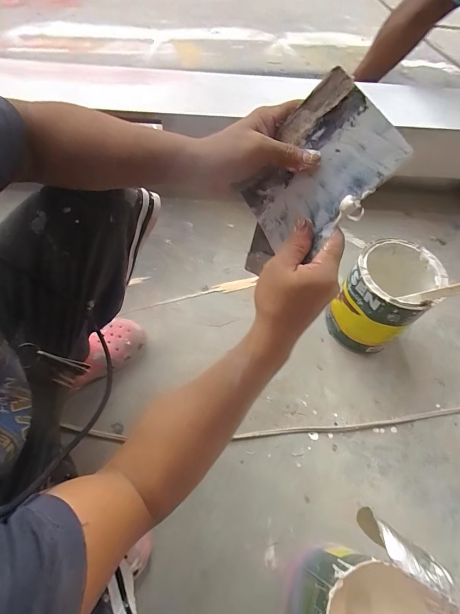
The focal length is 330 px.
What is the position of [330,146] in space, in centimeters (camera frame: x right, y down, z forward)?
(8.9, -14.2, 29.0)

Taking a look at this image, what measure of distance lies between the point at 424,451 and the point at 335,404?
191 mm

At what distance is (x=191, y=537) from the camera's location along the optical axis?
1.878 feet

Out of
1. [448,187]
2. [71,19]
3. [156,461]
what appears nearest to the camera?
[156,461]

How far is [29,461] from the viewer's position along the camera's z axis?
353 mm

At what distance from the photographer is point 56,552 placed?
21.0cm

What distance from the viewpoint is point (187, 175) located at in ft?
1.114

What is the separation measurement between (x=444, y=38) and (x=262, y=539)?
2.754 meters

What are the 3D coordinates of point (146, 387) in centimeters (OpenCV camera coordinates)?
(-17.7, 17.1, 68.9)

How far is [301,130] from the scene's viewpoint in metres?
0.300

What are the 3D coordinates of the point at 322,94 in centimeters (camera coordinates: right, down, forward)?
(7.9, -18.2, 27.9)

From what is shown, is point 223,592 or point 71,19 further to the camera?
point 71,19

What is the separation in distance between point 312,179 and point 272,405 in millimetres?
496

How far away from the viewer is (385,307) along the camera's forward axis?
1.969ft

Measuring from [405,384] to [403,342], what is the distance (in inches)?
3.99

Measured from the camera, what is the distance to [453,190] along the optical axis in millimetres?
992

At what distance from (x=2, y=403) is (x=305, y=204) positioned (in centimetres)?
34.3

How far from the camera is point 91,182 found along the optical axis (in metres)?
0.377

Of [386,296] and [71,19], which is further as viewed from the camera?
[71,19]

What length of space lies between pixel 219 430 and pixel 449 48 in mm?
2760

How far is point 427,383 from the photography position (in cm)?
73.1

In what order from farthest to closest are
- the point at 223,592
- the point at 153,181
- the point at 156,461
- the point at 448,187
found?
the point at 448,187
the point at 223,592
the point at 153,181
the point at 156,461

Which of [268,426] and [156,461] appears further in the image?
[268,426]
